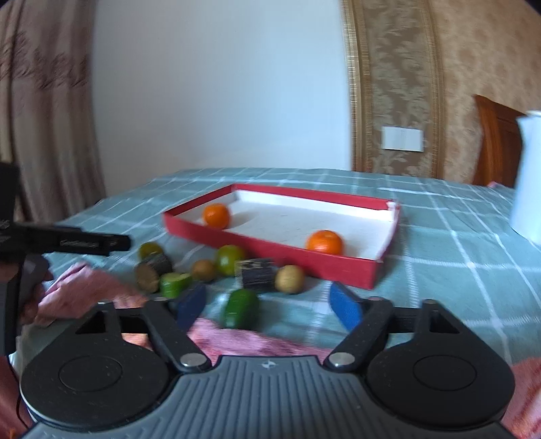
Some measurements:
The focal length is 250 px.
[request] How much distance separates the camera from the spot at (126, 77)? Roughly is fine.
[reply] 93 centimeters
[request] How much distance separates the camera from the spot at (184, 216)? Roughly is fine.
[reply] 41 centimeters
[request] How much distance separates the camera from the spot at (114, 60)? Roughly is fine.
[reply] 89 centimeters
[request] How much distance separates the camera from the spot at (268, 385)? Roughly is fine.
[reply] 5 centimeters
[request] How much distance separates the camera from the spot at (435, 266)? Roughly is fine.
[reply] 25 centimeters
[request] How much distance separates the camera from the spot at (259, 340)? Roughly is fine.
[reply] 17 centimeters
